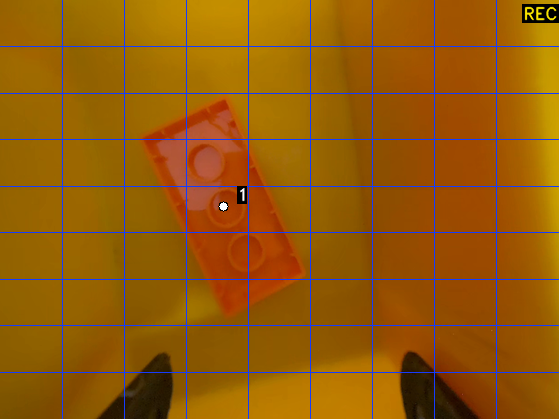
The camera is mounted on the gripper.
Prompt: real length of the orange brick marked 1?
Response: The longest visible dimension of the orange brick marked 1 is 7.1 centimeters.

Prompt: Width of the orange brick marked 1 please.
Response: Edge to edge, the orange brick marked 1 spans 3.4 centimeters.

